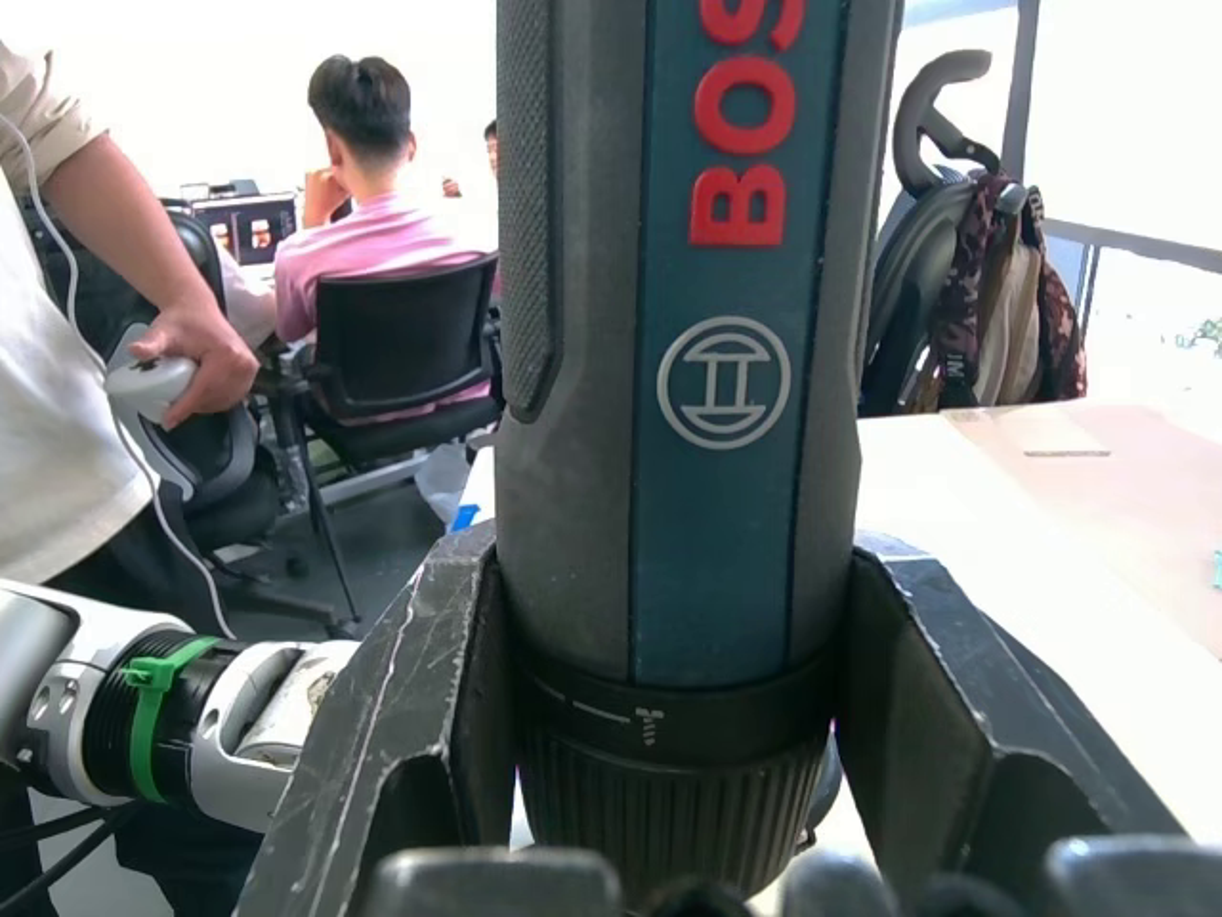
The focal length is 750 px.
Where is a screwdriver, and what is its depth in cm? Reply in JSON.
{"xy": [699, 362], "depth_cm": 6.3}
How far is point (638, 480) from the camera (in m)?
0.066
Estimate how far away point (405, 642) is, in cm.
6.6
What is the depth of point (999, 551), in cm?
44.9
